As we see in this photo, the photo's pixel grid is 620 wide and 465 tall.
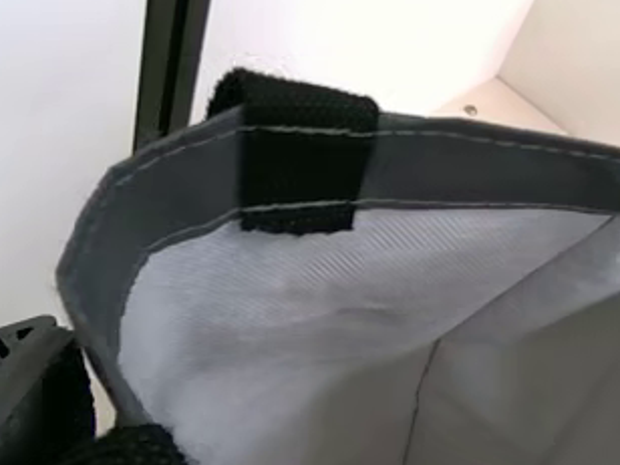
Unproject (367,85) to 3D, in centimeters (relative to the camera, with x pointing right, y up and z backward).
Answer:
(4.7, 11.6, -62.8)

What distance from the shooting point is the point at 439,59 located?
703mm

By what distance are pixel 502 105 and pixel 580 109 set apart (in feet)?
0.279

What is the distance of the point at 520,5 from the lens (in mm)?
771

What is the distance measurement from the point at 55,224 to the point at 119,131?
63mm

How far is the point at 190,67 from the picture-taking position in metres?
0.448

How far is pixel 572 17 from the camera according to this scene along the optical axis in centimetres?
78.2

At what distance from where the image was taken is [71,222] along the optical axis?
18.23 inches

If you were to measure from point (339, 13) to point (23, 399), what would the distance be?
1.518 feet

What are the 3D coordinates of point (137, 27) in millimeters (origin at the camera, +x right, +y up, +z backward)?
(-82, 99, -401)

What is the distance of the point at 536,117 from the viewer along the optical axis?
0.833m

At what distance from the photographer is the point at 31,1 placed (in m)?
0.345

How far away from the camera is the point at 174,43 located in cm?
42.7

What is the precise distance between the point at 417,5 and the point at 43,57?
0.325m

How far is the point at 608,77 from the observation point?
2.567ft

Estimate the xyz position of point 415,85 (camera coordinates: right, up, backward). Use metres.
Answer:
(0.095, 0.131, -0.701)
